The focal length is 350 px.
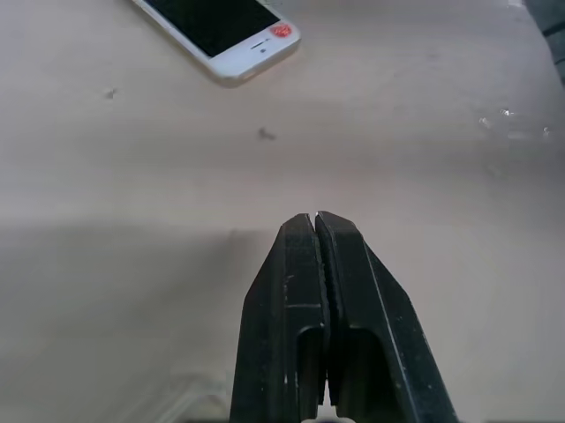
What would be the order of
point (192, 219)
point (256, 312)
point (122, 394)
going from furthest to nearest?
point (192, 219) → point (122, 394) → point (256, 312)

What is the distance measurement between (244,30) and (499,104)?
0.458 feet

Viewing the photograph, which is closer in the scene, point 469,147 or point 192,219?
point 192,219

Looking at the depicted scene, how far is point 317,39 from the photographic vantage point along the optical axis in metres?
0.182

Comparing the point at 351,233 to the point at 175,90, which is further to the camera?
the point at 175,90

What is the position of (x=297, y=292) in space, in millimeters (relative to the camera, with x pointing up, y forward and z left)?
(-15, 64, -3)

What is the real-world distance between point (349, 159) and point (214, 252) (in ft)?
0.234

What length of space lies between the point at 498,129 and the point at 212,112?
143 millimetres

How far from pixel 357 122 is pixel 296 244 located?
10.5 cm

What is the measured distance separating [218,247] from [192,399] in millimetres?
49

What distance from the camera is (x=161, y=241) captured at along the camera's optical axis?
12.3 cm

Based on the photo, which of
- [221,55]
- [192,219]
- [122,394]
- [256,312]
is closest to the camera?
[256,312]

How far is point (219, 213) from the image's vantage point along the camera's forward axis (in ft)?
0.431

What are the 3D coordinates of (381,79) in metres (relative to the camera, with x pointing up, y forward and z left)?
(0.068, 0.177, -0.050)

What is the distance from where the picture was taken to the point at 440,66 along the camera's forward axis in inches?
7.43

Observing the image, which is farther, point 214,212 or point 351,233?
point 214,212

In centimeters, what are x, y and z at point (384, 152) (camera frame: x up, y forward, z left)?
(2.7, 15.8, -4.6)

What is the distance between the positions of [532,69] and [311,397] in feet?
0.759

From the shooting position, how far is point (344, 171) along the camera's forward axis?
150 millimetres

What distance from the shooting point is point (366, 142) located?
0.520ft

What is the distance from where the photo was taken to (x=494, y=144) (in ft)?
0.562

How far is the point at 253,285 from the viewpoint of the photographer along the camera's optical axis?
0.226 feet

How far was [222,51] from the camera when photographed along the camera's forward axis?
0.164m
